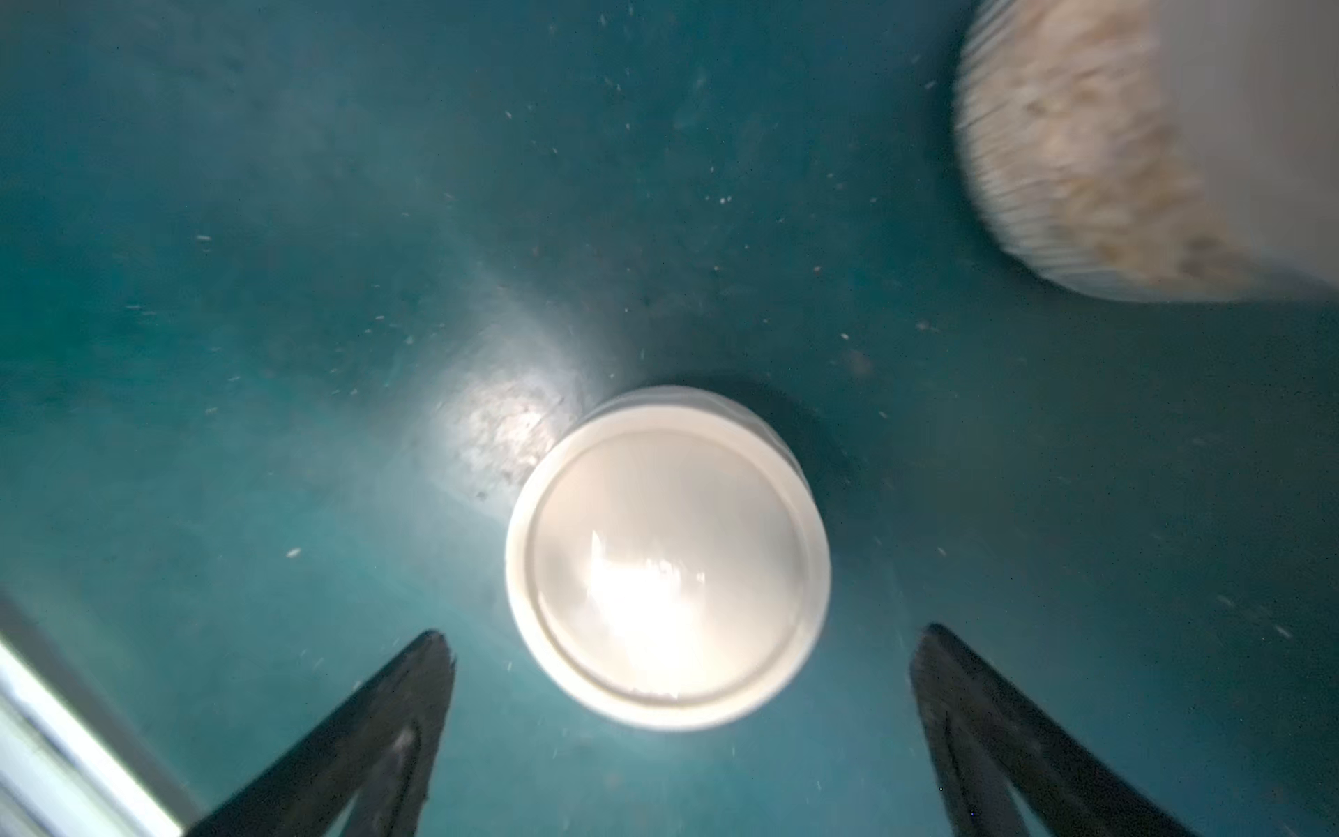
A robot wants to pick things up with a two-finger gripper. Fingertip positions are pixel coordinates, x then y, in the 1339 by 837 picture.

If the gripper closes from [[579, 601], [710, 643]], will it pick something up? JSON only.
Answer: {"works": false, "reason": "too_narrow"}

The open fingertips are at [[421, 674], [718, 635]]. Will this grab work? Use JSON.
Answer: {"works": false, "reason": "finger_hits_object"}

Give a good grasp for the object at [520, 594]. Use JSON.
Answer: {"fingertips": [[505, 537], [831, 484]]}

